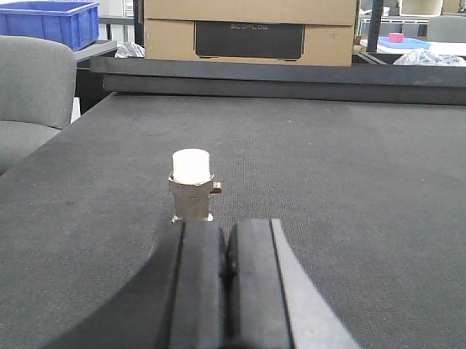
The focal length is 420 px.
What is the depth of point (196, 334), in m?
0.07
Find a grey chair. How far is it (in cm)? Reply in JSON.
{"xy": [14, 97], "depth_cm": 115.1}
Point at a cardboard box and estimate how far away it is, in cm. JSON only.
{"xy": [250, 9], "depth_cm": 86.6}
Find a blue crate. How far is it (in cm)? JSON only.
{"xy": [43, 21], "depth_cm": 138.7}
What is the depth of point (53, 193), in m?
0.50
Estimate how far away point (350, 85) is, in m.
0.89
